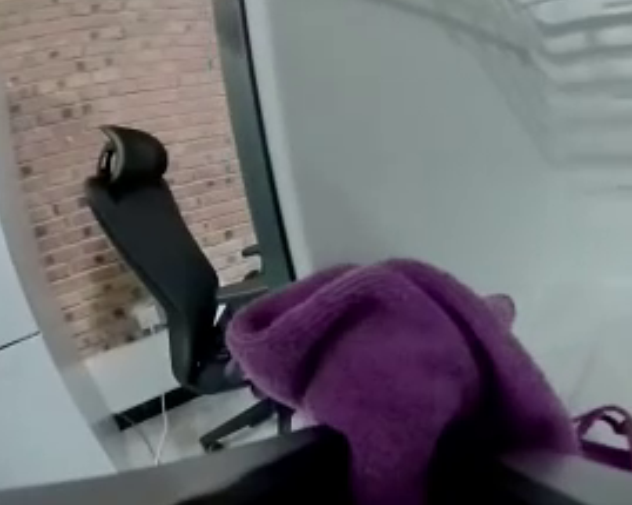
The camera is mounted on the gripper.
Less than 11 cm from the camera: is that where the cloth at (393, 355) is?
Yes

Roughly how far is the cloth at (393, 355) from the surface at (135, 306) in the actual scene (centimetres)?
Approx. 156.4 cm

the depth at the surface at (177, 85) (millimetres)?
Approx. 1391 mm

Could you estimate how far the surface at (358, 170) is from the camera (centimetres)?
Approx. 10.8 cm

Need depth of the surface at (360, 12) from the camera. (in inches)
Approx. 4.0 in

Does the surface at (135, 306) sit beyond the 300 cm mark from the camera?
No

